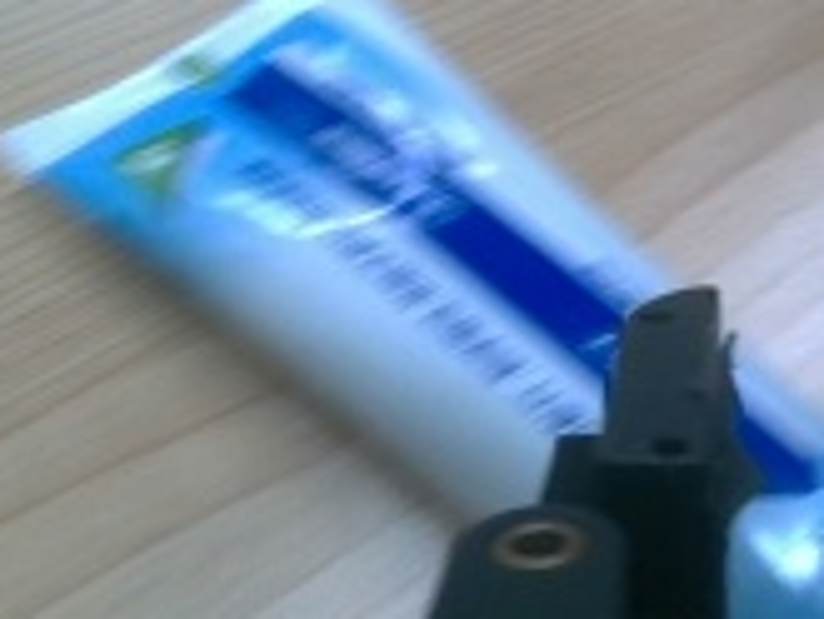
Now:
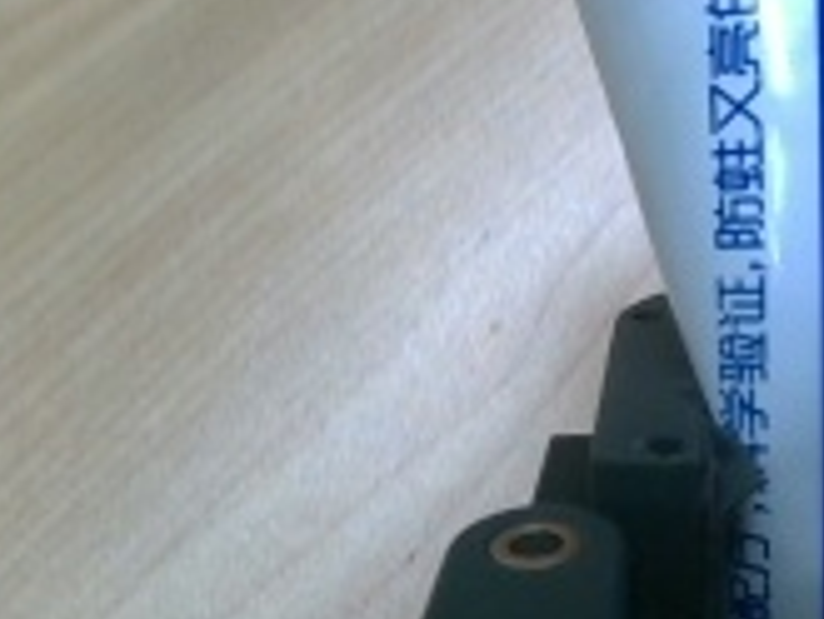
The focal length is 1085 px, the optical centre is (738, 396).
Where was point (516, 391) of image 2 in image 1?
hidden
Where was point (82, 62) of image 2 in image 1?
out of view
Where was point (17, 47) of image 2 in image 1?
out of view
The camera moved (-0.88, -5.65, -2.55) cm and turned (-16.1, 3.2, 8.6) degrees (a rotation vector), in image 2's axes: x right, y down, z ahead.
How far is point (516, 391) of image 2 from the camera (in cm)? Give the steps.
In image 1: hidden, so can't triangulate
Depth ≈ 18.0 cm
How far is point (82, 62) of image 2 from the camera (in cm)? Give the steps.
In image 1: out of view, so can't triangulate
Depth ≈ 18.0 cm
